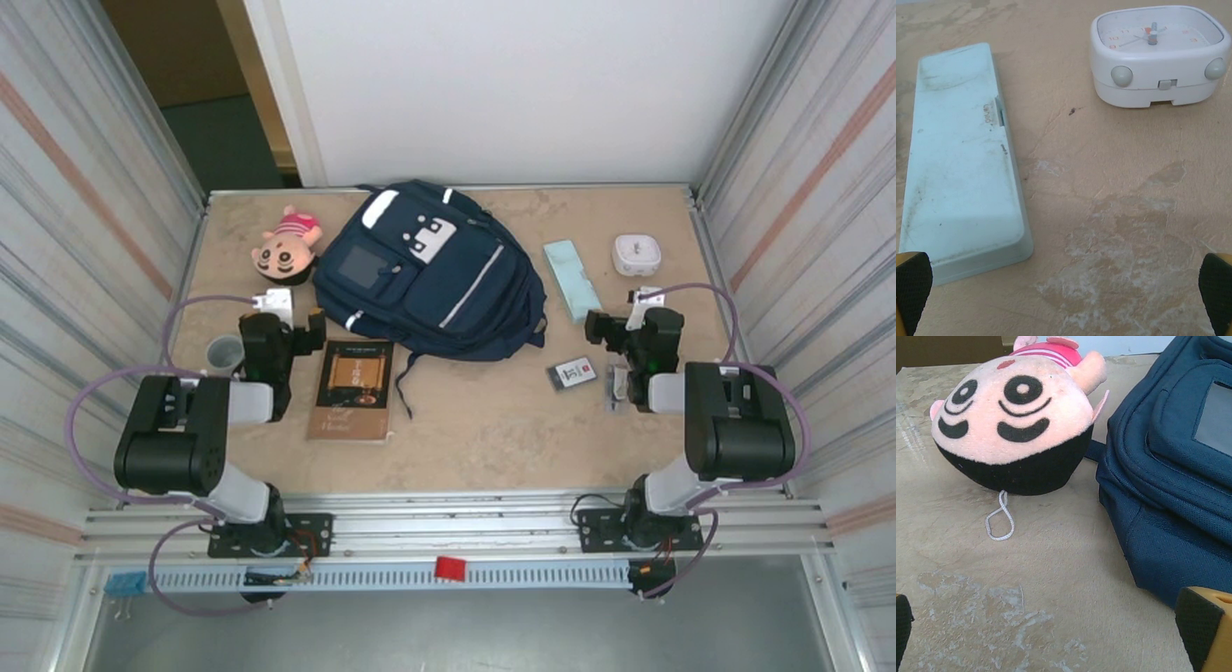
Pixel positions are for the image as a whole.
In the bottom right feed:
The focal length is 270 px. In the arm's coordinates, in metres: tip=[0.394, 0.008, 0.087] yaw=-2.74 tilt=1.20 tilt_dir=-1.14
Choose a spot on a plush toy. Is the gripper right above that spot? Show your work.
Plush toy: pixel (1016, 420)
Spot straight below the gripper: (1049, 655)
Error right in the image ~ -0.014 m
Error up in the image ~ 0.109 m
Image right, in the arm's axes = (cos(yaw), sin(yaw)) = (cos(-2.74), sin(-2.74)) = (-0.920, -0.391)
Image up, in the arm's axes = (-sin(yaw), cos(yaw)) = (0.391, -0.920)
Move = error right * image right + error up * image up = -0.014 * (-0.920, -0.391) + 0.109 * (0.391, -0.920) = (0.055, -0.095) m
New position = tip + move = (0.394, 0.008) + (0.055, -0.095) = (0.449, -0.087) m
Length of the move = sqrt(0.055**2 + (-0.095)**2) = 0.110 m
Lined up (within 0.02 m)? 0.110 >= 0.02, so no
